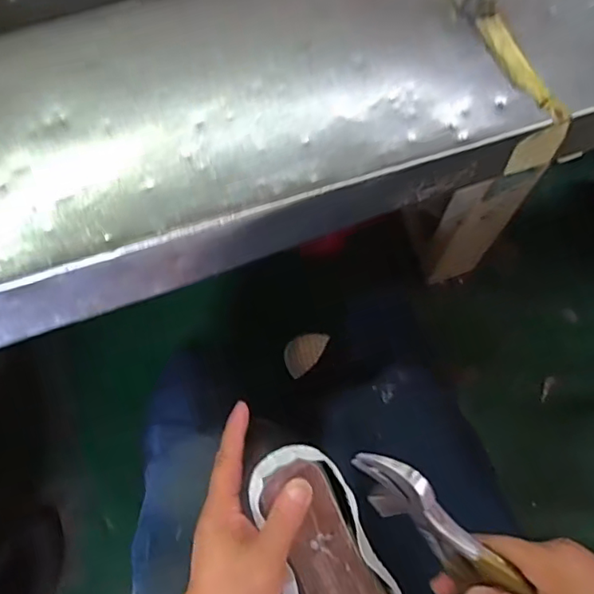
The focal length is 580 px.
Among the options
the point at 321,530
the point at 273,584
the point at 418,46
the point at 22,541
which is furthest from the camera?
the point at 22,541

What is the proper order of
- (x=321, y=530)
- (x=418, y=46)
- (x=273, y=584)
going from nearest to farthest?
(x=273, y=584) → (x=321, y=530) → (x=418, y=46)

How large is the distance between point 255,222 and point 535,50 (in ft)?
0.92

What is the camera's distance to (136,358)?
1.01 m

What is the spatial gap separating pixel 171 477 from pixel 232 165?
0.988 ft

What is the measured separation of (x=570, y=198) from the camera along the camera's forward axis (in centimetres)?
113.8

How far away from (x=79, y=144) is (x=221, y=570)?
33.1cm

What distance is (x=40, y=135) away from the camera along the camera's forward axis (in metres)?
0.45

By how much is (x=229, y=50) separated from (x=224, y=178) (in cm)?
11.6

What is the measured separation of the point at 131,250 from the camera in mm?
414

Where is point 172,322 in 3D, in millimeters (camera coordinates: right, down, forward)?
(-217, 46, 990)

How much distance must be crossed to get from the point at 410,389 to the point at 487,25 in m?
0.32

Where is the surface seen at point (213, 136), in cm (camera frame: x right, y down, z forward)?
(-6.6, -12.3, 45.5)

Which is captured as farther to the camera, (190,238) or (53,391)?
(53,391)

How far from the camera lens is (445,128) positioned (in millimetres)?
452

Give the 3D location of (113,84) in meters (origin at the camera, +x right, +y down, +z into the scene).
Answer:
(-0.147, -0.168, 0.470)

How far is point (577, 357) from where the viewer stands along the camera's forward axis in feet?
3.73

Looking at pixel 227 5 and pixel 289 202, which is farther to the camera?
pixel 227 5

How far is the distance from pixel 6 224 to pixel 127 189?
9.1 cm

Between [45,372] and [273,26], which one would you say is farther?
[45,372]

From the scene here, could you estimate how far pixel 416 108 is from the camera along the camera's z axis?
0.46 meters

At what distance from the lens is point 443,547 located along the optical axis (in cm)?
36.7

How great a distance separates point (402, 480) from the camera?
351 mm
